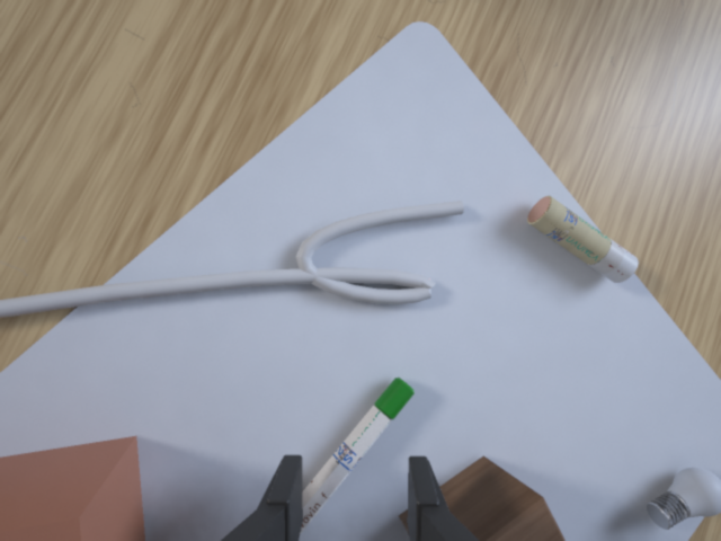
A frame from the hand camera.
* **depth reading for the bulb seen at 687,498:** 20.7 cm
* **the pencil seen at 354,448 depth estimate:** 17.7 cm
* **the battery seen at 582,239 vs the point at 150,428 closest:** The point at 150,428
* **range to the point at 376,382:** 19.0 cm
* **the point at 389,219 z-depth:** 18.7 cm
